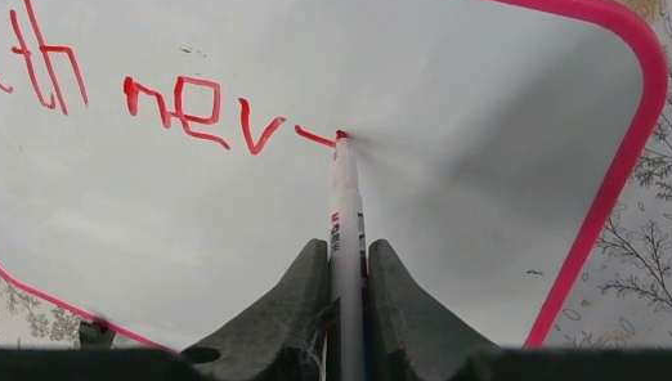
The white marker at (346, 215) — depth?
Around 14.9 cm
The spot at pixel (592, 325) — depth?
Around 33.3 cm
The spot at pixel (529, 81) — depth?
Around 15.4 cm
